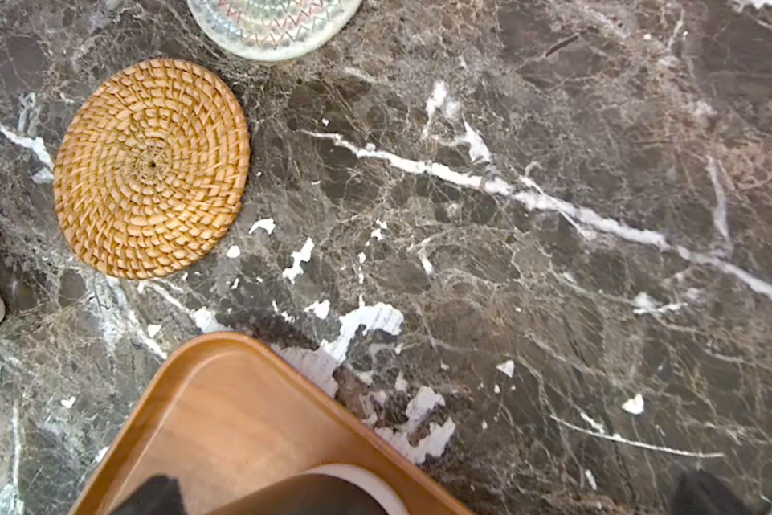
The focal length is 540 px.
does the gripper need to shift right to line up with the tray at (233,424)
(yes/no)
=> no
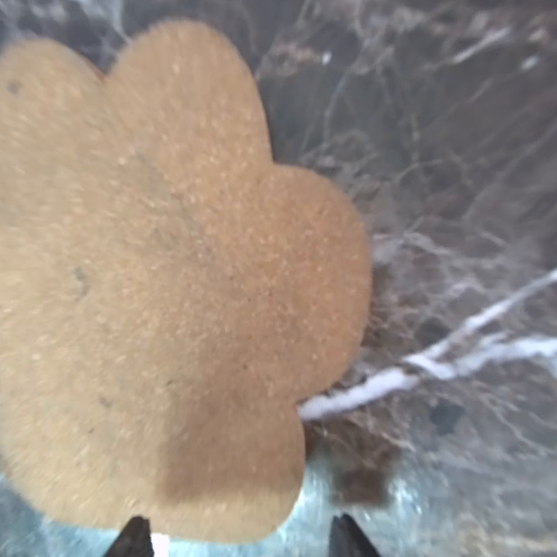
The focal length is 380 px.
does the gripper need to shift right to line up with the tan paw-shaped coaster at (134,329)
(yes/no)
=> no
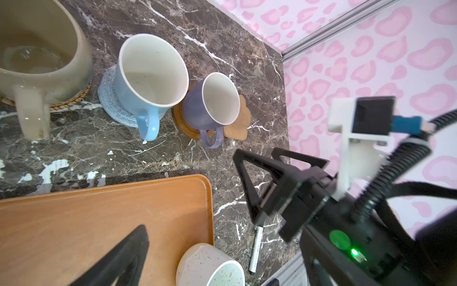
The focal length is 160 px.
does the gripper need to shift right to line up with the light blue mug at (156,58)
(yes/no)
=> no
